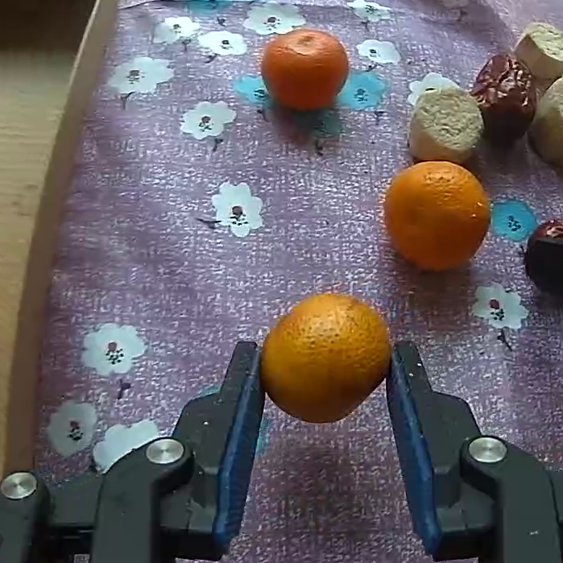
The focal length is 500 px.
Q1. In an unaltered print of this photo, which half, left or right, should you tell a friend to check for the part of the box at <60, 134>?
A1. left

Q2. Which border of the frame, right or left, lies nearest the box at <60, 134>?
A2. left

